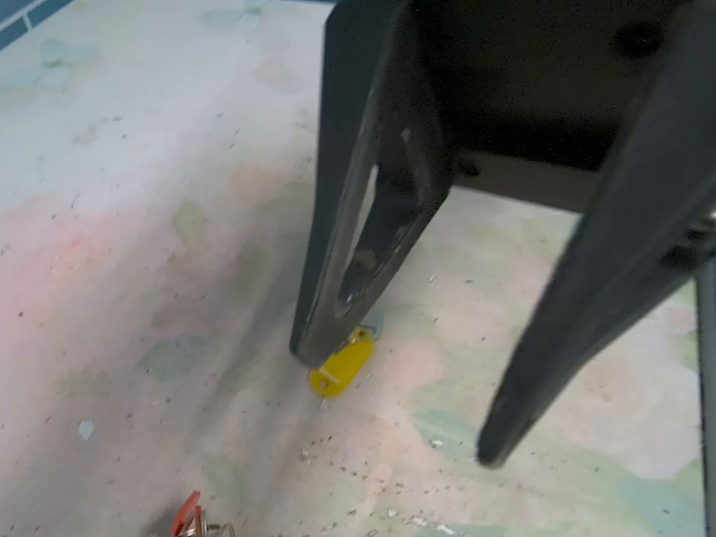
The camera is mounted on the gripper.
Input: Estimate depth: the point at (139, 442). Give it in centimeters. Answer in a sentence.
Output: Its depth is about 22.3 cm.
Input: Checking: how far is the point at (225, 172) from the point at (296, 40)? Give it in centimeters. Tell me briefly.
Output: About 22.4 cm.
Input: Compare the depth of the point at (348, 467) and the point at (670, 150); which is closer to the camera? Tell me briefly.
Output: the point at (670, 150)
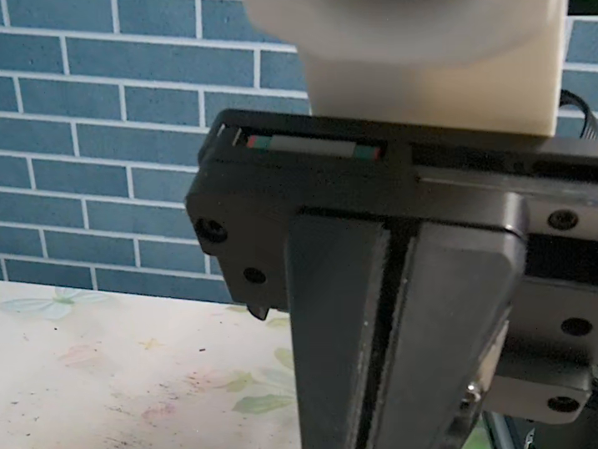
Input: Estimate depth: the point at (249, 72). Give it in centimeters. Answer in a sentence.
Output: Its depth is about 65.3 cm.
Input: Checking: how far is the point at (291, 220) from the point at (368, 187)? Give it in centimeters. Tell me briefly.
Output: About 1.5 cm.
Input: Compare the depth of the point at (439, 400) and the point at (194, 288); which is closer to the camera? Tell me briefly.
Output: the point at (439, 400)
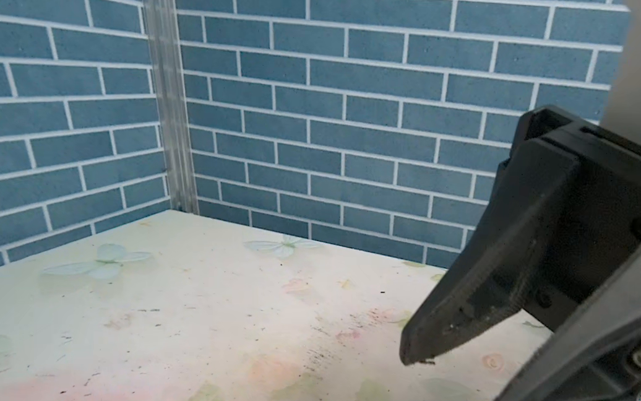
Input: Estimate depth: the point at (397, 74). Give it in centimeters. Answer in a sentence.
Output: Its depth is about 64.6 cm.
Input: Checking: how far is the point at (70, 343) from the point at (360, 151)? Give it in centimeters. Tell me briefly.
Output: About 45.1 cm.
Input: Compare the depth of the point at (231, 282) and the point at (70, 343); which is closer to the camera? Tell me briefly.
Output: the point at (70, 343)
